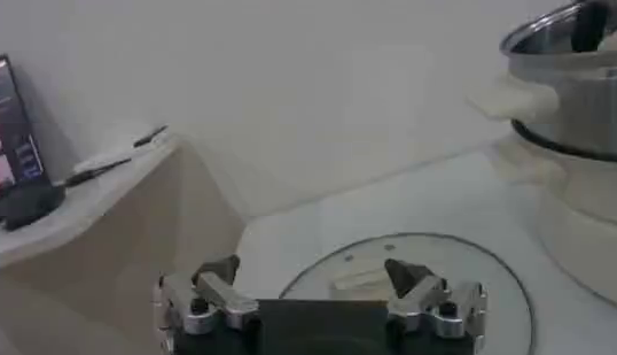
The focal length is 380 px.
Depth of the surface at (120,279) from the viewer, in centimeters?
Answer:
Roughly 84.6 centimeters.
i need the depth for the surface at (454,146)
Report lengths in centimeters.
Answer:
Roughly 67.9 centimeters.
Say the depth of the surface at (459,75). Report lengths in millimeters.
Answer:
Roughly 632 millimeters.
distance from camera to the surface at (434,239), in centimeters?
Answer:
Roughly 49.1 centimeters.
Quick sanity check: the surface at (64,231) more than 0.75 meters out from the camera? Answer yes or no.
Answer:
No.
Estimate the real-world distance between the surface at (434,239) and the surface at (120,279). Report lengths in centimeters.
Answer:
Roughly 70.3 centimeters.
